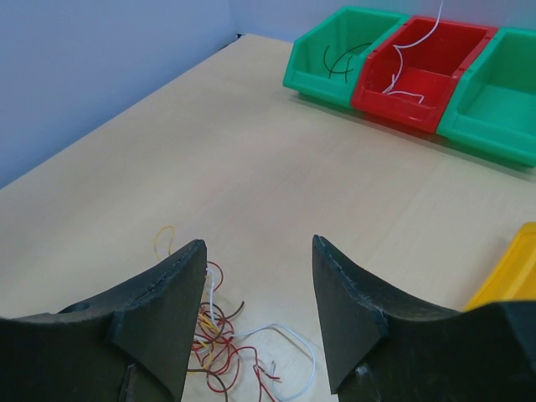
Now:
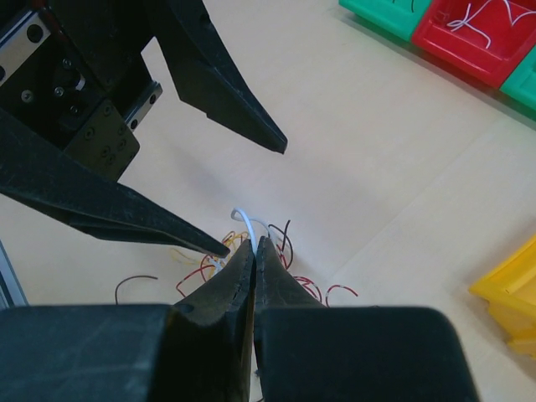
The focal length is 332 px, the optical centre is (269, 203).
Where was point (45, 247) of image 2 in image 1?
out of view
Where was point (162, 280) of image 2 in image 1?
hidden
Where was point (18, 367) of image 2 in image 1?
on the gripper
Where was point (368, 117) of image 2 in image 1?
[327, 173]
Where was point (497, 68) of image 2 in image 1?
[429, 115]
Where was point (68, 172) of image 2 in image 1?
moved
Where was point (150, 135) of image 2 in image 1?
[114, 218]
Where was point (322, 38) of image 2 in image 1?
[273, 115]
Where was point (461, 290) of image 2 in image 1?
hidden
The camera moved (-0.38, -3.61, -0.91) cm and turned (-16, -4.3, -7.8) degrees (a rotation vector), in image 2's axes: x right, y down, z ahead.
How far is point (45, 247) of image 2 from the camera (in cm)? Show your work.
Same point in image 1: out of view, so can't triangulate
Estimated depth ≈ 38.7 cm
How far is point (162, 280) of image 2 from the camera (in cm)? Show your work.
Same point in image 1: hidden, so can't triangulate
Estimated depth ≈ 34.9 cm
